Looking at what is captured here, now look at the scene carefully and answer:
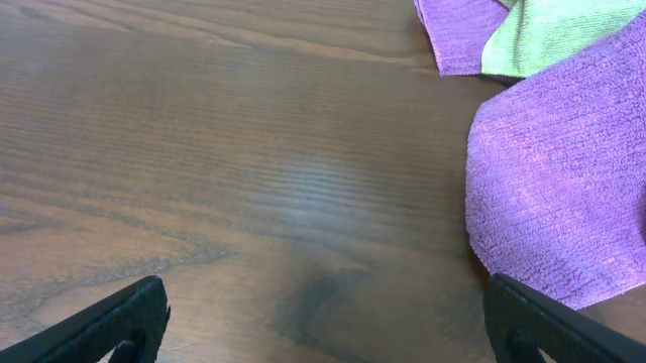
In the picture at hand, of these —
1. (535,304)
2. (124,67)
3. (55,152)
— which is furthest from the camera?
(124,67)

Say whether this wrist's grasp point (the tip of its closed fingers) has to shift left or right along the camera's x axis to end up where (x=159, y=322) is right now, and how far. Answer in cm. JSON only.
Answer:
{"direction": "left", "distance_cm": 4.5}

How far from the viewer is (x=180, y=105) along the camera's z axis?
0.244 meters

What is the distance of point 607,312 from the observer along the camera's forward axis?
19.0 centimetres

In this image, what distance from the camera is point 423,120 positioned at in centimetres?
25.4

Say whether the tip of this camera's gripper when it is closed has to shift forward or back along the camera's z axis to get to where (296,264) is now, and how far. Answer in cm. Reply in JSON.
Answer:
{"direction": "forward", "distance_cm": 9.5}

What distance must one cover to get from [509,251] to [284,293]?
0.447 feet

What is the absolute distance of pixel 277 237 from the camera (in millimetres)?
198

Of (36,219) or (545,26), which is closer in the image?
(36,219)

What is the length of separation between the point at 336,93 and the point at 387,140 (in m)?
0.058

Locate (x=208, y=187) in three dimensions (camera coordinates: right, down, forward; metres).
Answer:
(-0.072, 0.004, 0.211)

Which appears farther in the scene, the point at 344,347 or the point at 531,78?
the point at 531,78

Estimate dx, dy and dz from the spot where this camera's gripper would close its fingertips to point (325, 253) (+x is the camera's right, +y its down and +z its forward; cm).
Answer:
(0.3, 0.9, 10.0)

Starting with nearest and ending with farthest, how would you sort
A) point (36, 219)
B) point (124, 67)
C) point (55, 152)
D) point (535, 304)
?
point (535, 304)
point (36, 219)
point (55, 152)
point (124, 67)

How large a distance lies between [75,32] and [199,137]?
0.530 feet

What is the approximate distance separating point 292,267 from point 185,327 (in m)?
0.063

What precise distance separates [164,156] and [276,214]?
0.286 ft

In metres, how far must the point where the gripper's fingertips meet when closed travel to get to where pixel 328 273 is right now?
0.097

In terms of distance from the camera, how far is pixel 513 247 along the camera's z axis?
19.7 cm

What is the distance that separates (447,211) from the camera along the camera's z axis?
0.216 m

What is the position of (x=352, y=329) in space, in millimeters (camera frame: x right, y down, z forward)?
(18, 80, 175)

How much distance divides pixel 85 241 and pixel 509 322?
21.1 centimetres

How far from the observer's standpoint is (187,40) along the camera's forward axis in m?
0.280

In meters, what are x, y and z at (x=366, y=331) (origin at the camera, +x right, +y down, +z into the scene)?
(0.025, 0.081, 0.175)

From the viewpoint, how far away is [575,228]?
0.685 ft

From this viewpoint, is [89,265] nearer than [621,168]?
Yes

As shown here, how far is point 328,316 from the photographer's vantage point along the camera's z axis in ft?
0.582
